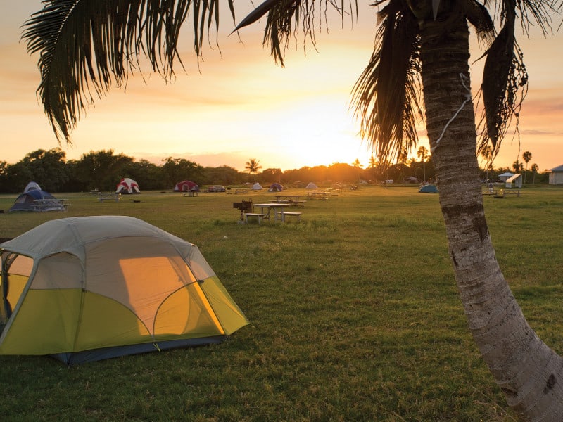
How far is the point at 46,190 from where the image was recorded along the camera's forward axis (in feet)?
256

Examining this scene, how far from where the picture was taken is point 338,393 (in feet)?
14.8

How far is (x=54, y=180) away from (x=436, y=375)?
85.3 meters

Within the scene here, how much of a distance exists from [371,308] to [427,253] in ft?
17.3

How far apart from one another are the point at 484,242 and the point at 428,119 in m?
0.84

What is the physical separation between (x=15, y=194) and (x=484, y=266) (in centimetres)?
7589

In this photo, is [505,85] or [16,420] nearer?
[505,85]

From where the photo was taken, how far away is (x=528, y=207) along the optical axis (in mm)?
27328

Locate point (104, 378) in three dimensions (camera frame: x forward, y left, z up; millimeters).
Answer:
(4891, 1873, -1769)

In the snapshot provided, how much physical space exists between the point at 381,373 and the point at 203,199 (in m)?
40.5

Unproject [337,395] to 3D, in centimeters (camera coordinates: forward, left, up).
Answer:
(445, -54, -178)

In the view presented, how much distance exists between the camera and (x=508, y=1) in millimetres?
2846

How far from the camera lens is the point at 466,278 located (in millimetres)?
2887

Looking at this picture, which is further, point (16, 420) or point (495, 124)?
point (16, 420)

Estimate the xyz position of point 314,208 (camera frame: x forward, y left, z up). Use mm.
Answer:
(29516, -2090, 157)

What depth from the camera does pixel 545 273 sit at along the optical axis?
9.59 metres

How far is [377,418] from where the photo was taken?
4.07 metres

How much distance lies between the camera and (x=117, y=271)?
18.6 ft

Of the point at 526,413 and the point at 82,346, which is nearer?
the point at 526,413

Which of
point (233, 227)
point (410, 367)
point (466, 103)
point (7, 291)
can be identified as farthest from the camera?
point (233, 227)

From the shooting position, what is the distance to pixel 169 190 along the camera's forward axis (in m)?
79.4

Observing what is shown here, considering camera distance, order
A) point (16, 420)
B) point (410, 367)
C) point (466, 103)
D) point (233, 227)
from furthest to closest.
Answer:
point (233, 227), point (410, 367), point (16, 420), point (466, 103)

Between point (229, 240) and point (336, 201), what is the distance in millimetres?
23716
